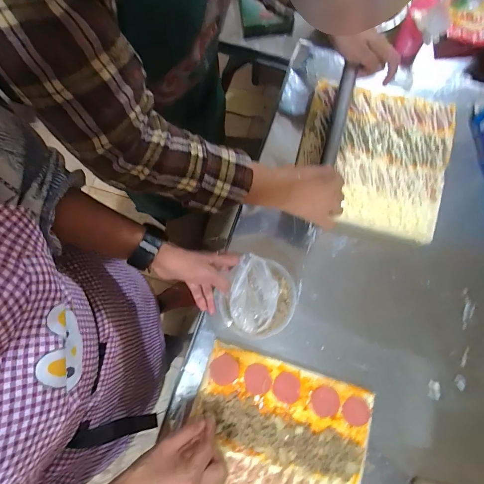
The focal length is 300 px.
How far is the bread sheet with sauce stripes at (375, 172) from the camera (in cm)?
54.8
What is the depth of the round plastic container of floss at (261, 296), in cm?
43.4
